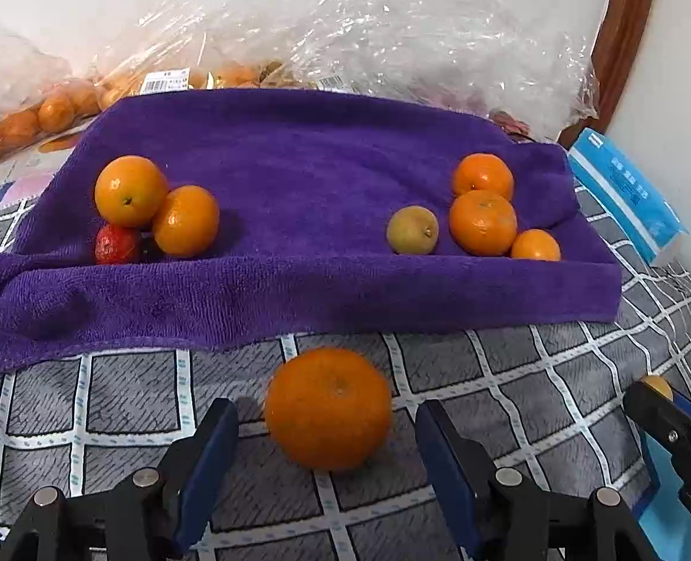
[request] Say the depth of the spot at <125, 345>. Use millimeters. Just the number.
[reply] 122
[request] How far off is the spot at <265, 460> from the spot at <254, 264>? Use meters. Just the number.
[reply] 0.066
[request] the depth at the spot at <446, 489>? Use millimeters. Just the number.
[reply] 79
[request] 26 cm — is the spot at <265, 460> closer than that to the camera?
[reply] yes
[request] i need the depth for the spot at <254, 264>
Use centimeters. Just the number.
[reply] 11.9
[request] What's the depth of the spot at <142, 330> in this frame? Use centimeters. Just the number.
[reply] 11.9
